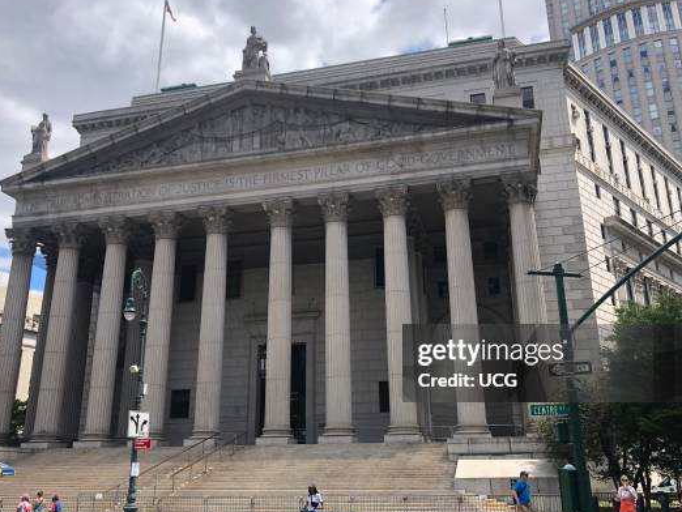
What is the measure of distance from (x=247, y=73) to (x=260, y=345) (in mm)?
17568

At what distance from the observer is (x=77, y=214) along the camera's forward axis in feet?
126

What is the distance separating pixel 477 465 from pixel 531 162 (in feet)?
50.1

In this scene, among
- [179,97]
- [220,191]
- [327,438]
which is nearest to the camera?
[327,438]

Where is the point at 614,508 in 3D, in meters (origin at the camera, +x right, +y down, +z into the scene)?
(9.63, 8.90, 22.92)

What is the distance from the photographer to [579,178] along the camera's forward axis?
143ft

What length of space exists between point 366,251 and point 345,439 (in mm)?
15536

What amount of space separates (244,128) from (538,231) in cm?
1928

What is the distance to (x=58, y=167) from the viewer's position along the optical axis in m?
39.4

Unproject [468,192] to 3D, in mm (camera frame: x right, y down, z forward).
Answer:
(6541, -3255, 33524)

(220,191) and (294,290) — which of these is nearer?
(220,191)

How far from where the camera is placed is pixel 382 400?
130 feet

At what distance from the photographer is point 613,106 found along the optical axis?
53.9 meters

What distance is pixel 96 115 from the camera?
5456cm

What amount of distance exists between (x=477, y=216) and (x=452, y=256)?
8.52m

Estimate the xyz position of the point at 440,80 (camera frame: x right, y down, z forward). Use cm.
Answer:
(749, -1318, 4900)

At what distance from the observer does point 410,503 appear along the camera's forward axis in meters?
23.3

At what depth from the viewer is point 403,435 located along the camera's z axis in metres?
30.2

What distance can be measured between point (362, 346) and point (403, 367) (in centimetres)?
983

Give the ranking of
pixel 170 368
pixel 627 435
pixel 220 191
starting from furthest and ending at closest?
1. pixel 170 368
2. pixel 220 191
3. pixel 627 435

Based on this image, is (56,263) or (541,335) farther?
(56,263)

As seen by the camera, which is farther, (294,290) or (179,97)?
(179,97)

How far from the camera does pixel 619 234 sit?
1831 inches
